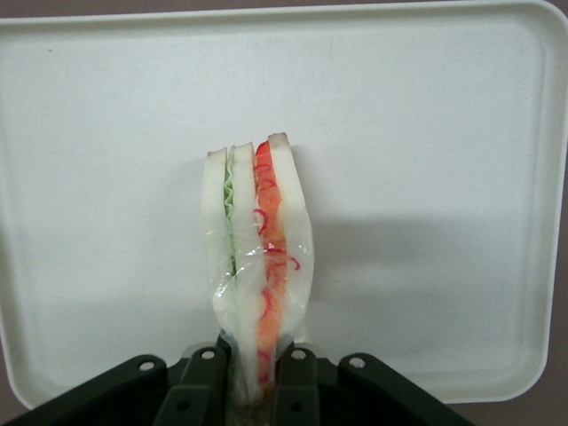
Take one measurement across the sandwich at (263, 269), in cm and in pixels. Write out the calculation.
Real size ≈ 4.4 cm
Opposite edges: (209, 276), (313, 264)
Apparent size = √((313 - 209)² + (276 - 264)²) = 105 px
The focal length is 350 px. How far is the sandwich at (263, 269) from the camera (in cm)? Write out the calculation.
Distance = focal length · real size / apparent size = 350 · 4.4 / 105 = 14.7 cm
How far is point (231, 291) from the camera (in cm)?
13.6
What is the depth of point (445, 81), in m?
0.221
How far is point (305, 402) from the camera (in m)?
0.087
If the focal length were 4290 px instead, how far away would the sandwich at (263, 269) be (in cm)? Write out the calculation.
Distance = focal length · real size / apparent size = 4290 · 4.4 / 105 = 179.8 cm
